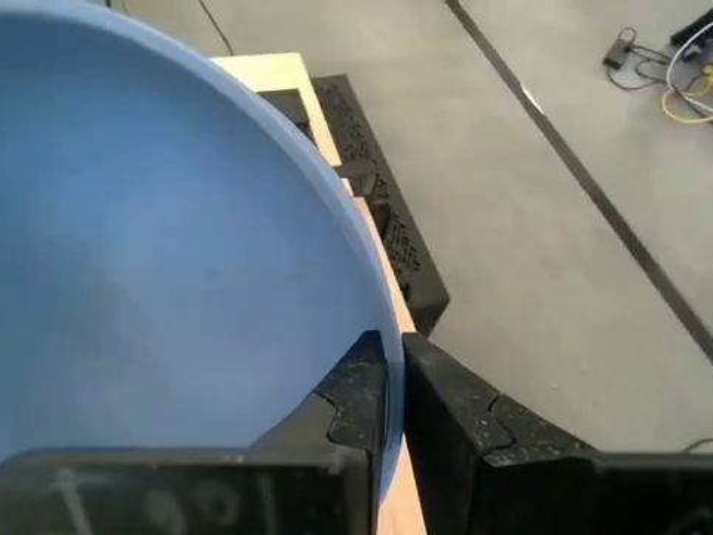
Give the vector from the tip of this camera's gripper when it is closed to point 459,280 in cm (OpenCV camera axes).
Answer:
(33.6, 2.4, 149.1)

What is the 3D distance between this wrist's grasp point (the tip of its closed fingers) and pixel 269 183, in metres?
0.053

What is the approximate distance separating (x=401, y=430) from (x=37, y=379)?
0.410 feet

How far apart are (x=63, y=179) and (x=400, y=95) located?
2115mm

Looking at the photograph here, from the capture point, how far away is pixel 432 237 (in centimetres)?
168.4

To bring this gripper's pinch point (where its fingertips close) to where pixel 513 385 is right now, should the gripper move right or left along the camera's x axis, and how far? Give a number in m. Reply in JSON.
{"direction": "right", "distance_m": 0.454}

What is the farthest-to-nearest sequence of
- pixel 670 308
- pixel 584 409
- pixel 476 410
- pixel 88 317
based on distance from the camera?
pixel 670 308
pixel 584 409
pixel 88 317
pixel 476 410

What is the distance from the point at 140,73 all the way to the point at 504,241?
5.652 ft

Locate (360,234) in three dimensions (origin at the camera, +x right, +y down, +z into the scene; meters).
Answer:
(0.001, -0.007, 0.096)

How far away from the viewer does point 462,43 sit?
241.0cm

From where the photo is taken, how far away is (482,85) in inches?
88.43

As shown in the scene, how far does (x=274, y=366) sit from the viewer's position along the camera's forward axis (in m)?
0.140

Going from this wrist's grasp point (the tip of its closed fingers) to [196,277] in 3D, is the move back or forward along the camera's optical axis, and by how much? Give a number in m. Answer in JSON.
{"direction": "forward", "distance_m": 0.033}

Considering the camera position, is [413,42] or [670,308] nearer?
[670,308]

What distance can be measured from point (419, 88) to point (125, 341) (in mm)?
2198

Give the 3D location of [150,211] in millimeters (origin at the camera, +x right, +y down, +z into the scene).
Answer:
(-59, -16, 137)

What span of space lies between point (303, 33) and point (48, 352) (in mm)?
2386

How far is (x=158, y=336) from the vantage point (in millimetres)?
150

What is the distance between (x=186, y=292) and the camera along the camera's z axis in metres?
0.144

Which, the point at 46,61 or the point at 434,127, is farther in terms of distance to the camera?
the point at 434,127

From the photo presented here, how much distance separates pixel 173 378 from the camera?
0.495 feet

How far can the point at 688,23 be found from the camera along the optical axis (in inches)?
111.24

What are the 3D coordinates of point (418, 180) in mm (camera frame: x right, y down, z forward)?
(236, -332, 1827)

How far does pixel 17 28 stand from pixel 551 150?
87.27 inches

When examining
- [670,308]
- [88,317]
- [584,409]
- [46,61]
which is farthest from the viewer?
[670,308]

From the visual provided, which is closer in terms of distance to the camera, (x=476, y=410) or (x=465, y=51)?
(x=476, y=410)

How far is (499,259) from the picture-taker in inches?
66.23
